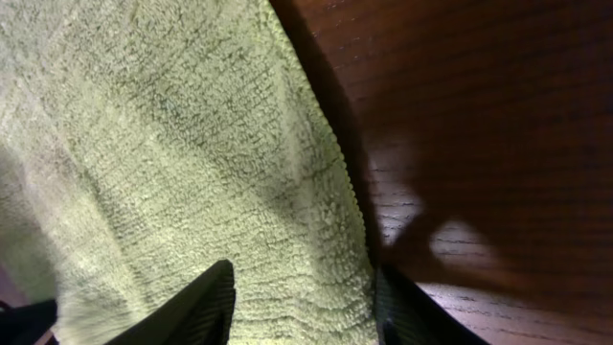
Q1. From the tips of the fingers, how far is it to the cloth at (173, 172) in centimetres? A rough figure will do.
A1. Around 7 centimeters

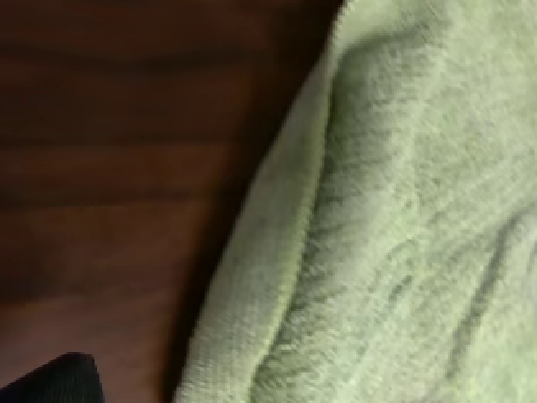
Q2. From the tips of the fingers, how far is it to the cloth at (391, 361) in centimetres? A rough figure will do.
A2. Around 10 centimeters

